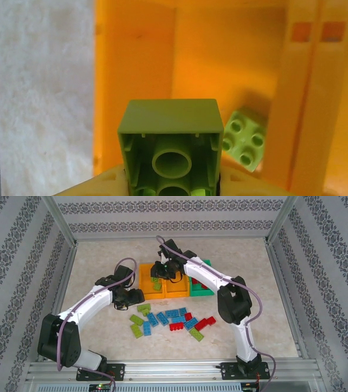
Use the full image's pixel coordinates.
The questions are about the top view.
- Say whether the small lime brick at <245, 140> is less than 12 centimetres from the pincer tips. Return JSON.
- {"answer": true}
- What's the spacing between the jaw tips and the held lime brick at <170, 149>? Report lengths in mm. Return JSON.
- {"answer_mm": 25}
